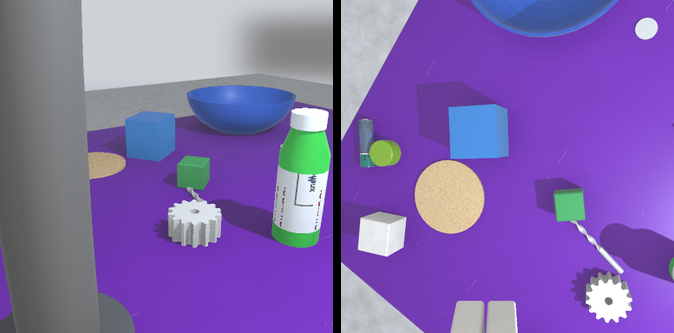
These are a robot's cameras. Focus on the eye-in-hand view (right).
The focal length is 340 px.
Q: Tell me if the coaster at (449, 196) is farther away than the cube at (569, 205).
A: yes
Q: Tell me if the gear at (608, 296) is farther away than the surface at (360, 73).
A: no
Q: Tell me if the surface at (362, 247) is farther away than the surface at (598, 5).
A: yes
